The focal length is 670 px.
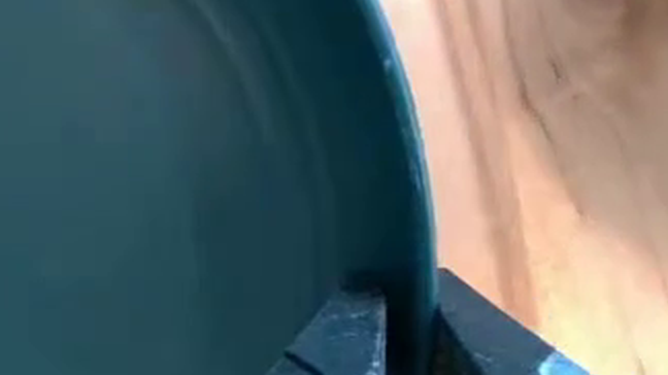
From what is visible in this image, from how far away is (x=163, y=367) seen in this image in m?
0.127

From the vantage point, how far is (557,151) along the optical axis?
0.119 meters

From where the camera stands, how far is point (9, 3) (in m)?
0.117

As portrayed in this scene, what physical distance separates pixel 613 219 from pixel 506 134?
0.97 inches

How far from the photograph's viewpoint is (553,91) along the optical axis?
11.7 cm

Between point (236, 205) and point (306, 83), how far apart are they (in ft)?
0.085

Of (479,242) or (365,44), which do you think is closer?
(365,44)

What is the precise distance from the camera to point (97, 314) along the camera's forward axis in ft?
0.413

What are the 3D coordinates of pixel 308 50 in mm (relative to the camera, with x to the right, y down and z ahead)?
(-4, -22, 108)

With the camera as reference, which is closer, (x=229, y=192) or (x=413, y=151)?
(x=413, y=151)

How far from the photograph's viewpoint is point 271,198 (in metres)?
0.118

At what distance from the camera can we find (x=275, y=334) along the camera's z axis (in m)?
0.123

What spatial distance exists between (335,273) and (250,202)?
2.0 centimetres

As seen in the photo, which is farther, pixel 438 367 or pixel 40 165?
pixel 40 165

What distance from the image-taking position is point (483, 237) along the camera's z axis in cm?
12.3

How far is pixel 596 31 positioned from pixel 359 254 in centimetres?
5.6

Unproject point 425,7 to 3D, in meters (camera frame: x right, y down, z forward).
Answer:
(0.016, -0.031, 0.117)

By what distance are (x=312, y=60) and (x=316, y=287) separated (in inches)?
1.55

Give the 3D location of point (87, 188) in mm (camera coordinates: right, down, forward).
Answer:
(-45, 0, 122)

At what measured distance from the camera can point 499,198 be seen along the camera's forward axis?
12.1 centimetres
